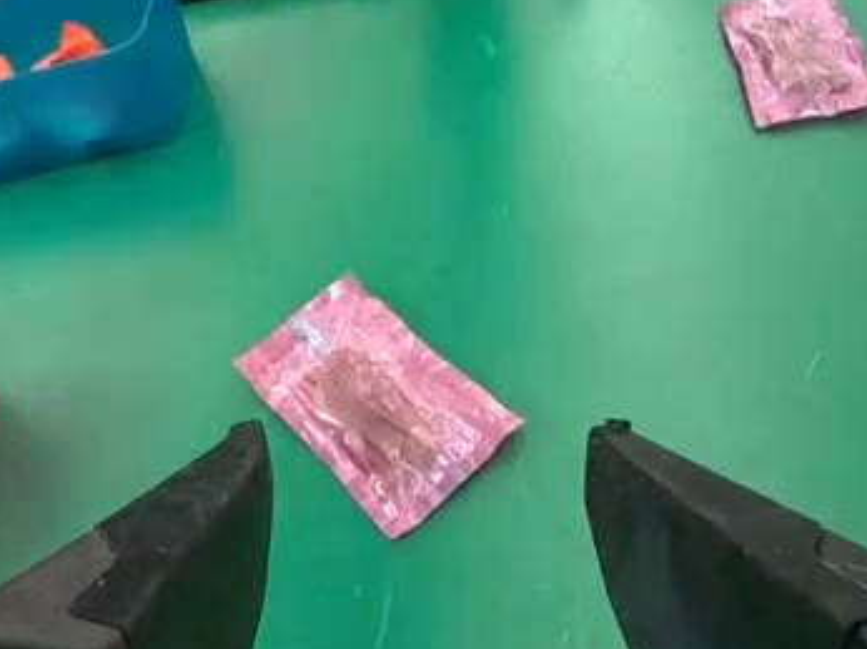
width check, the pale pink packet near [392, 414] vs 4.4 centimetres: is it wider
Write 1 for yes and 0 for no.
1
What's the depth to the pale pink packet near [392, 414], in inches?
12.1 inches.
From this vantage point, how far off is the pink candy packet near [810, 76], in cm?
37.2 centimetres.
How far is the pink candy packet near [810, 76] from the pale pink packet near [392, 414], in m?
0.254 metres.
